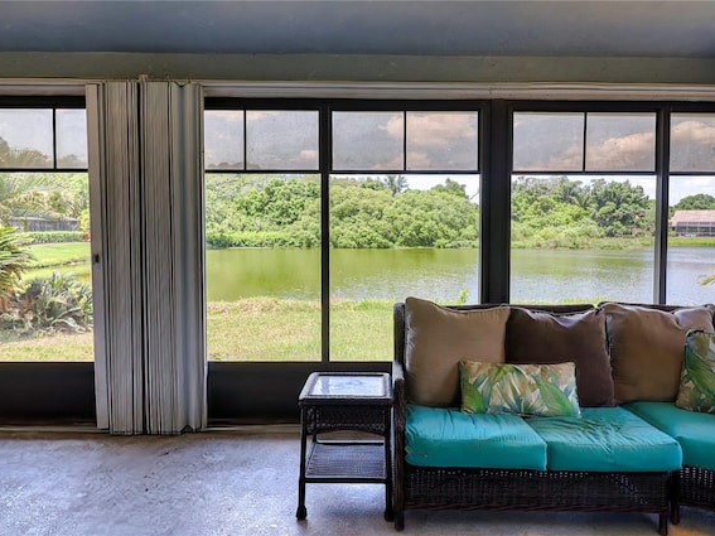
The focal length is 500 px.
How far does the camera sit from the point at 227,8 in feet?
9.58

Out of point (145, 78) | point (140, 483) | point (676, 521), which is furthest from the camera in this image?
point (145, 78)

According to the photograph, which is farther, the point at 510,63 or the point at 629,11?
the point at 510,63

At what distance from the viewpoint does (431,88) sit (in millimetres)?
3403

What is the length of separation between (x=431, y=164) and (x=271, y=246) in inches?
50.8

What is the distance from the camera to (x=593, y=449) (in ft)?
7.23

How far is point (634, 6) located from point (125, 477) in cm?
398

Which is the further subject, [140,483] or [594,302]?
[594,302]

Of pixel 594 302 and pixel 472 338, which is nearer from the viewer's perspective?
pixel 472 338

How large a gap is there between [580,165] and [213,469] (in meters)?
3.12

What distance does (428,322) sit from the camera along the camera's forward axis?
108 inches

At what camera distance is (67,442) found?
3.31 m

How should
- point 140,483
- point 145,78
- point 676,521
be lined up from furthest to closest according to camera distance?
1. point 145,78
2. point 140,483
3. point 676,521

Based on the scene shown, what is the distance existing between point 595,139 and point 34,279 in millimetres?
4157

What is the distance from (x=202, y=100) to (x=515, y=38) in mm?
2108

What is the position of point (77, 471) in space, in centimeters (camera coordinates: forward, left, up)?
(291, 162, -117)

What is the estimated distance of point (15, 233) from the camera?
3654 millimetres

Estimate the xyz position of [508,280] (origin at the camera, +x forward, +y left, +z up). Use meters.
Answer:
(3.55, -1.09, -0.09)

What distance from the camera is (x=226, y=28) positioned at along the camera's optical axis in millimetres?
3139

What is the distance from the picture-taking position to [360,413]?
2389 millimetres

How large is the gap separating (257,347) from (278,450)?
0.79 m

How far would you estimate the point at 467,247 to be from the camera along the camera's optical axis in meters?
3.59

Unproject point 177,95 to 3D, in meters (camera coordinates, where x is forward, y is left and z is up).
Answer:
(3.35, 1.20, 1.15)
